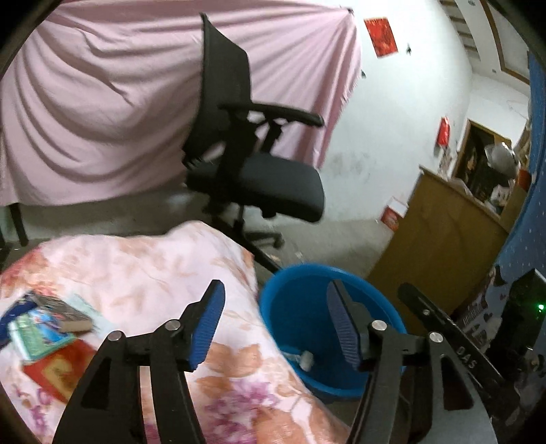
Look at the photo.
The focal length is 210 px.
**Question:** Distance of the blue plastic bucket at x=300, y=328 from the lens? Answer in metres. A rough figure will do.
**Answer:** 0.47m

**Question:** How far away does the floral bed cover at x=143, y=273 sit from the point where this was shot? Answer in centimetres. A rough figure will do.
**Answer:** 20cm

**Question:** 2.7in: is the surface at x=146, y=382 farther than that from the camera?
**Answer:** yes

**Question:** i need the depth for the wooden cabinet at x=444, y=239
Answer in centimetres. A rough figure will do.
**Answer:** 54cm

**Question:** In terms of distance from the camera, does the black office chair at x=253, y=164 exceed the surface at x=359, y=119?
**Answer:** no

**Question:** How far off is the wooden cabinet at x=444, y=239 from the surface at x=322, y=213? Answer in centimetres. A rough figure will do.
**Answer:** 46cm

